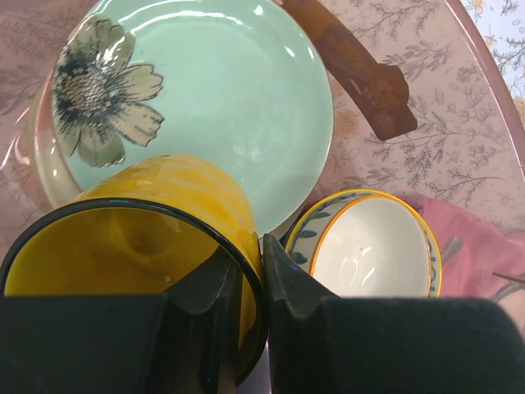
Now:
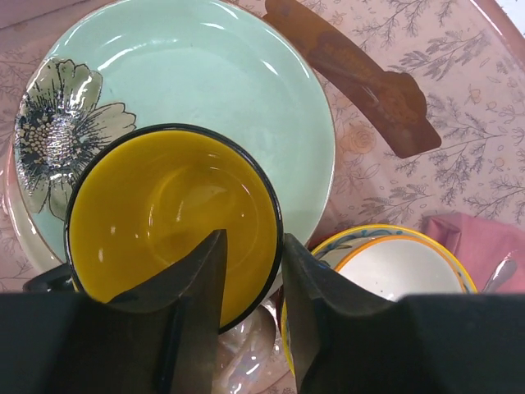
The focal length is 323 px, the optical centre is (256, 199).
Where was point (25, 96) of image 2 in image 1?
[65, 47]
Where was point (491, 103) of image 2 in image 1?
[452, 105]
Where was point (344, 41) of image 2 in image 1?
[347, 34]
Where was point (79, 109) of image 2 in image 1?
[111, 66]
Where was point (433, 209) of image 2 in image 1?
[401, 190]
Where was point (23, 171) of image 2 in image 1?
[58, 117]
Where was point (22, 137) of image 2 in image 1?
[59, 85]
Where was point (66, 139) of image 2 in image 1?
[97, 91]
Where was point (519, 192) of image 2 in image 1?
[469, 182]
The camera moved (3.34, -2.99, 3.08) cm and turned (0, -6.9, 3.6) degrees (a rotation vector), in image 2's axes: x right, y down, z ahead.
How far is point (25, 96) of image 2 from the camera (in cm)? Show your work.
Same point in image 1: (65, 47)
Lens distortion: small
Corrected for the turn = (65, 47) rotated by (0, 6.9, -3.6) degrees = (106, 67)
Disparity in x = 106 - 25 = 81 px
Pixels from centre = 106 - 256 = -150 px
Depth = (focal length · move right - pixels from centre · move ahead) / disparity = (323 · 3.34 - (-150) · 3.08) / 81 = (1078.82 - (-462)) / 81 = 1540.82 / 81 = 19.0 cm
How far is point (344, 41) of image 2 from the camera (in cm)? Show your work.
Same point in image 1: (347, 34)
Lens distortion: small
Corrected for the turn = (347, 34) rotated by (0, 6.9, -3.6) degrees = (379, 20)
Disparity in x = 379 - 344 = 35 px
Pixels from centre = 379 - 256 = 123 px
Depth = (focal length · move right - pixels from centre · move ahead) / disparity = (323 · 3.34 - 123 · 3.08) / 35 = (1078.82 - 378.84) / 35 = 699.98 / 35 = 20.0 cm
